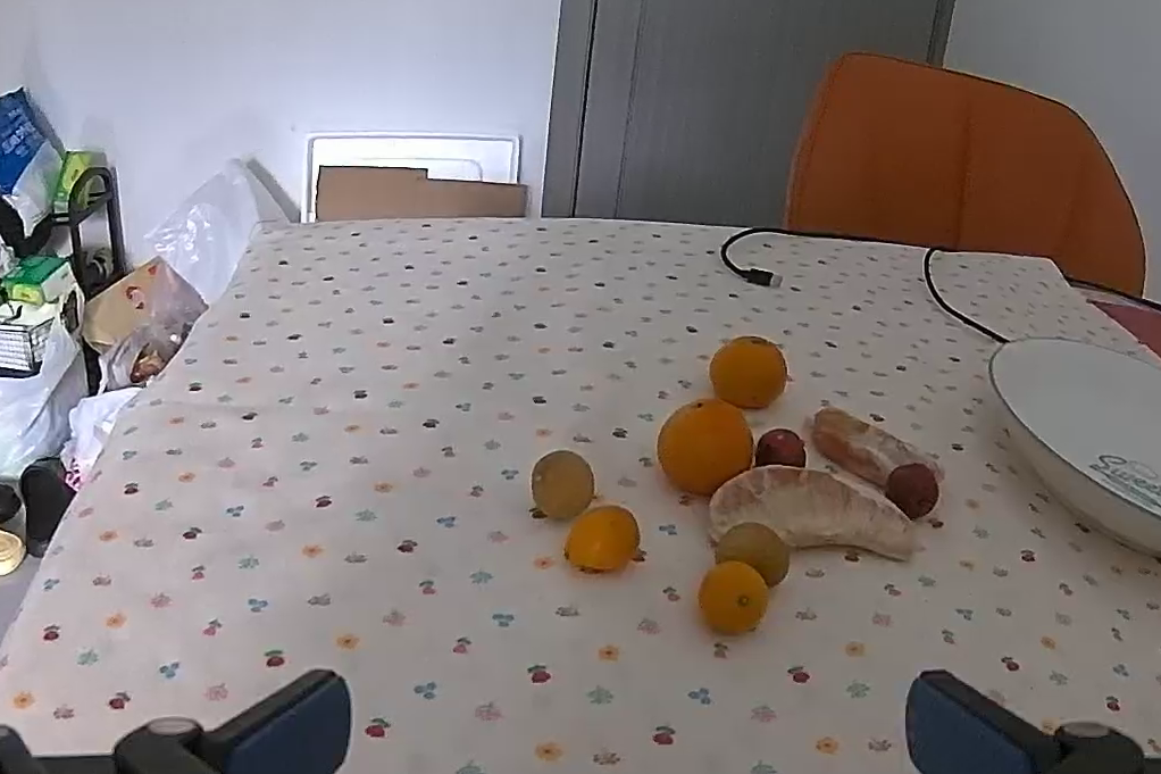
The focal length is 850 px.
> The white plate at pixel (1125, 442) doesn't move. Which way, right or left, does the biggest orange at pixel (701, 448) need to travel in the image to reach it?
Right
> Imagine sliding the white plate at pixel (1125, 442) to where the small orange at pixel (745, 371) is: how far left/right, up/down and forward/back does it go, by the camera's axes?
Left 24 centimetres, up 3 centimetres and back 3 centimetres
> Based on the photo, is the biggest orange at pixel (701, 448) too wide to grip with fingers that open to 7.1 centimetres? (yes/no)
No
